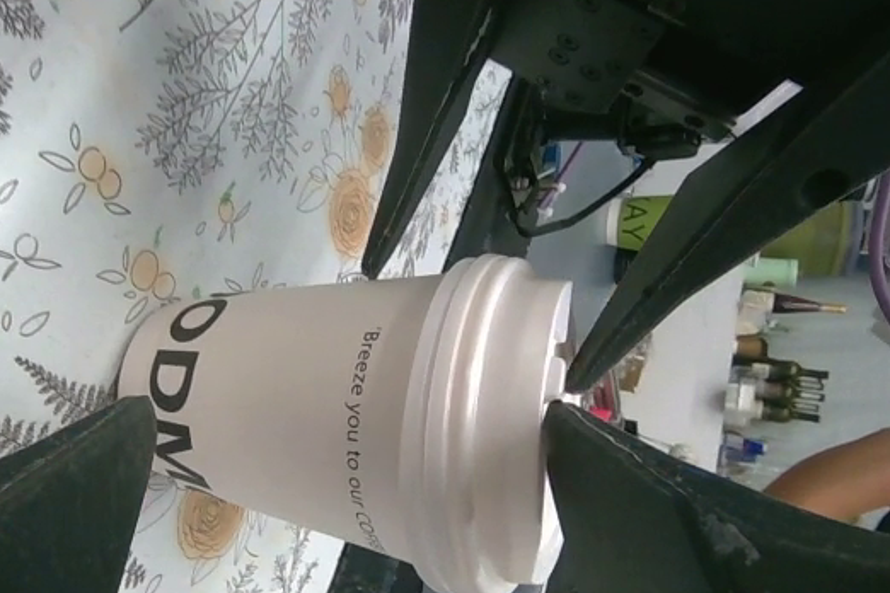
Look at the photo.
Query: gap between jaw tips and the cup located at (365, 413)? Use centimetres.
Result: 0.6 centimetres
